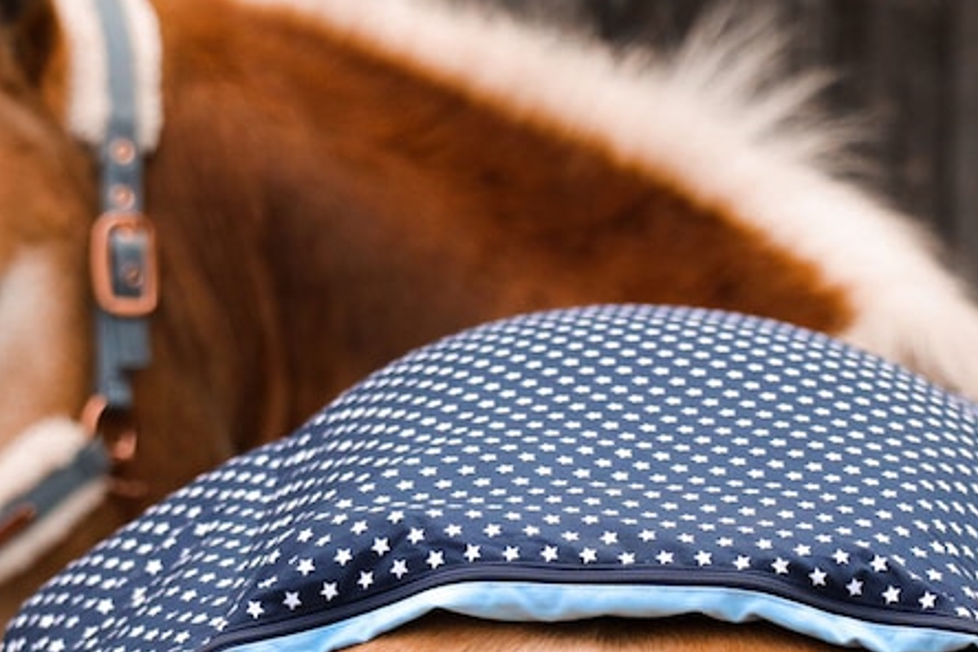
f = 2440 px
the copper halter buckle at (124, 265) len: 0.06 m
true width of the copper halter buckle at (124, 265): 0.04 m
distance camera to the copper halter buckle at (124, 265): 1.42 m
